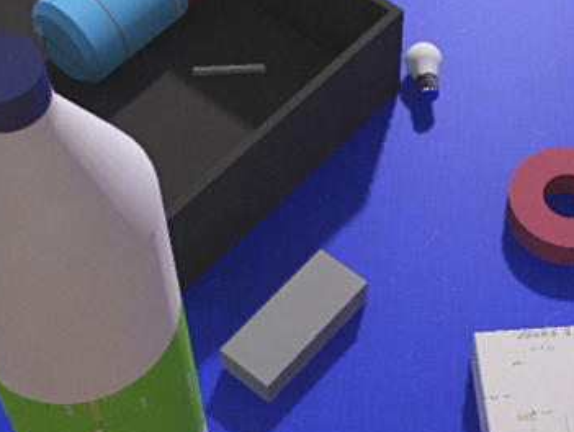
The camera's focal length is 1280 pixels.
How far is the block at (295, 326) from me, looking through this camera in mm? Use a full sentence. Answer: Relative to the camera, the block at (295, 326) sits at a depth of 697 mm.
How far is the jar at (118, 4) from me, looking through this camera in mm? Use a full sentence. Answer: Relative to the camera, the jar at (118, 4) sits at a depth of 787 mm.
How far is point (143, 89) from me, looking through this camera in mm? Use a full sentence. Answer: Relative to the camera, point (143, 89) sits at a depth of 819 mm.
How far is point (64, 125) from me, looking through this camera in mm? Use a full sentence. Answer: Relative to the camera, point (64, 125) sits at a depth of 444 mm.
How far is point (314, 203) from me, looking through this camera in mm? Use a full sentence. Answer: Relative to the camera, point (314, 203) sits at a depth of 767 mm.
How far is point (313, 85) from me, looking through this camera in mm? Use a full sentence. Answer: Relative to the camera, point (313, 85) sits at a depth of 722 mm.
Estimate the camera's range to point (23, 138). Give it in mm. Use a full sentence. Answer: The estimated depth of point (23, 138) from the camera is 431 mm.
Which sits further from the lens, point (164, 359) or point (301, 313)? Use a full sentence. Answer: Comparing how far point (301, 313) and point (164, 359) are from the camera, the farther is point (301, 313).
